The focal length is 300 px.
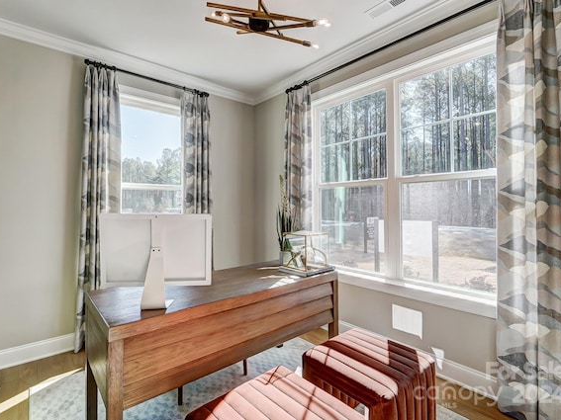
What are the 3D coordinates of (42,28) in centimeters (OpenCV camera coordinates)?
(-202, -154, 247)

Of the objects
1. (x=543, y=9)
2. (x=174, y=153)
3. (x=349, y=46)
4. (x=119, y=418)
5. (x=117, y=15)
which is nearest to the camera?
(x=119, y=418)

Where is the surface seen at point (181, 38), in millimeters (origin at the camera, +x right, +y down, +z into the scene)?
(-892, -1547, 2673)

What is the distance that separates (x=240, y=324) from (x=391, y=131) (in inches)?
83.2

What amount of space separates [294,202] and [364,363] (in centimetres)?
208

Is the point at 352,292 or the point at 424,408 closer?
the point at 424,408

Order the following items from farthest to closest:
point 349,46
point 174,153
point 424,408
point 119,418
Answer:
point 174,153, point 349,46, point 424,408, point 119,418

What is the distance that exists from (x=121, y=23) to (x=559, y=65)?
304cm

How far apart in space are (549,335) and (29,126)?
4.02 m

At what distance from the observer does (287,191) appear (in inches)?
135

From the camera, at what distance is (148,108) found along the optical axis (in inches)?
130

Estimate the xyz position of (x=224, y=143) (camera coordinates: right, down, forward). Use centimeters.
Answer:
(-74, -86, 388)

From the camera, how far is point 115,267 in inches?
54.3

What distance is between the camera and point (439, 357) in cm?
233

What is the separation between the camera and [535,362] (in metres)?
1.80

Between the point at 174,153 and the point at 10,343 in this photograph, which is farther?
the point at 174,153

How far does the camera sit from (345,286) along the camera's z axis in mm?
3013

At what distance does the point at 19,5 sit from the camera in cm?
220

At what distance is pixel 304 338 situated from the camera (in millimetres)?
2984

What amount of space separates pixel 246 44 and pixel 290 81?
85 cm

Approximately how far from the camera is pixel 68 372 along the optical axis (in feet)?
7.66

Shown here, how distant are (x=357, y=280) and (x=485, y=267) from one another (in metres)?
1.03

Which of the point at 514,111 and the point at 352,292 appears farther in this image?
the point at 352,292
